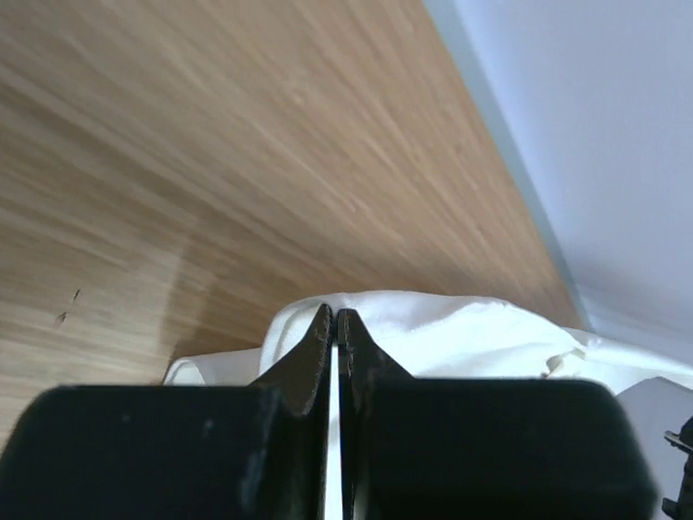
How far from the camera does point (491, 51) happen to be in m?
0.28

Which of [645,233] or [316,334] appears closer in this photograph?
[316,334]

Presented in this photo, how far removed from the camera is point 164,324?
0.537 ft

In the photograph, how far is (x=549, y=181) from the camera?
0.41m

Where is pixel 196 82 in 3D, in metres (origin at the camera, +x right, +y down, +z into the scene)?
(-0.053, -0.063, 0.148)

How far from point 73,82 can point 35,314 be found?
0.235 feet

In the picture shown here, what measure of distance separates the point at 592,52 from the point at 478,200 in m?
0.12

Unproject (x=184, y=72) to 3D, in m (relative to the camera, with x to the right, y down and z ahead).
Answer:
(-0.056, -0.065, 0.144)

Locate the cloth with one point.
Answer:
[455, 336]

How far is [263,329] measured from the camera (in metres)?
0.20

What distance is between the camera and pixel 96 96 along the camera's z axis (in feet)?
0.42

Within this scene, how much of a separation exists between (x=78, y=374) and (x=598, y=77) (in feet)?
1.03

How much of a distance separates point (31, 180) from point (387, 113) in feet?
0.52

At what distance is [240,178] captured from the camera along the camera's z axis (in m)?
0.17

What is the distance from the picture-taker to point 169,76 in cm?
14.1

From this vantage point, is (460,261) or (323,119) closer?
(323,119)

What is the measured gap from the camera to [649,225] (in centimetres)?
39.3

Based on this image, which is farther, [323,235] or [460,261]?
[460,261]
